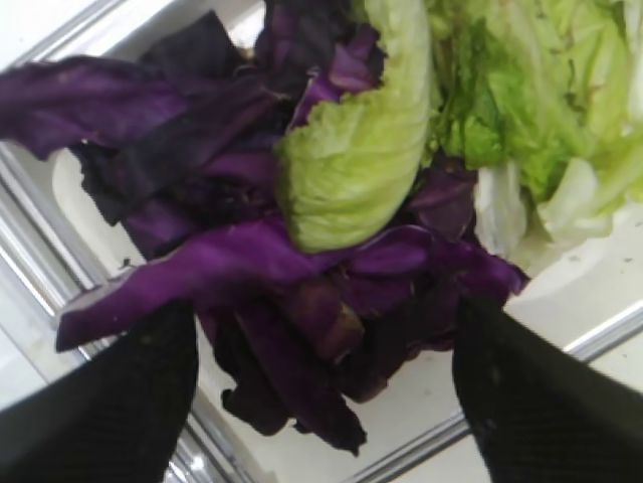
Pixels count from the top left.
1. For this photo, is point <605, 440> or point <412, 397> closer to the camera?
point <605, 440>
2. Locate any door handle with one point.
not in view
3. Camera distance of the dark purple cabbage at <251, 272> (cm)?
12.5 cm
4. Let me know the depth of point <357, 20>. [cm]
13.0 cm
